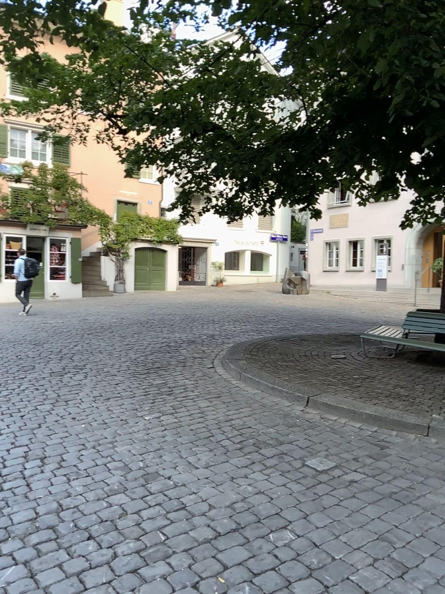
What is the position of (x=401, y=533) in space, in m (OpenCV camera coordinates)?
(0.95, 1.28, 2.64)

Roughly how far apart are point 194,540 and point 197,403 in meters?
2.38

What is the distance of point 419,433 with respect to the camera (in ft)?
13.5

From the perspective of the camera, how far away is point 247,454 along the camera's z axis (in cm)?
368

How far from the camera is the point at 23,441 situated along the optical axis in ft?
12.9

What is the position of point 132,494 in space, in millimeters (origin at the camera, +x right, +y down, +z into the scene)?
(-563, 1225, 3033)

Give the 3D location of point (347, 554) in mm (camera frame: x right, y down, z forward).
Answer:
(618, 1288, 2447)

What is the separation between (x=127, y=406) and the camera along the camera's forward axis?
481 cm

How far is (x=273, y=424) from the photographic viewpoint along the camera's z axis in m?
4.34

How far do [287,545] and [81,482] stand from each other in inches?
55.9

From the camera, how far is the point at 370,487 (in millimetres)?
3170

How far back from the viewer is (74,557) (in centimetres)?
242

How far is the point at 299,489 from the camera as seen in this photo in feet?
10.2

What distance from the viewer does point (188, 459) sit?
11.7ft
